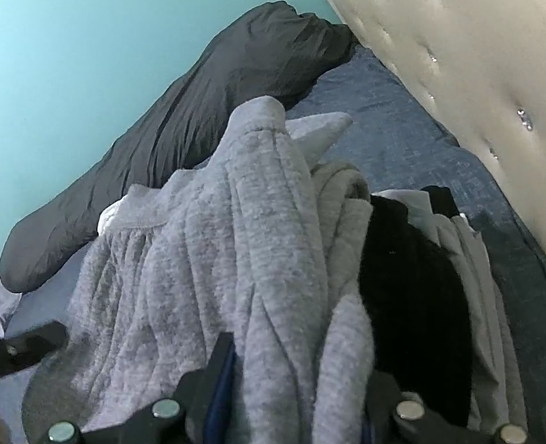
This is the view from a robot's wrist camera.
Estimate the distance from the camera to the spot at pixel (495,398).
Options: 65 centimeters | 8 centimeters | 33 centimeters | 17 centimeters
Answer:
17 centimeters
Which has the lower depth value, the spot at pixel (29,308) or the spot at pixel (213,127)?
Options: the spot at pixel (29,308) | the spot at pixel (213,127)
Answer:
the spot at pixel (213,127)
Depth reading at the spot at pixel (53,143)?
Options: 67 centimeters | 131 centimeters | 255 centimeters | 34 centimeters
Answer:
131 centimeters
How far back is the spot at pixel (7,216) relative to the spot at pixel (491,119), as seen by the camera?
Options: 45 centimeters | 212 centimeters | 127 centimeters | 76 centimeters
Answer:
127 centimeters
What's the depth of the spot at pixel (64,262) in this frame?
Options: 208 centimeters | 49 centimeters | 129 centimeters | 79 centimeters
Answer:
129 centimeters
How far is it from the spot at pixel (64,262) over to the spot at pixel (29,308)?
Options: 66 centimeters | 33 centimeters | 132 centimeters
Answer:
33 centimeters
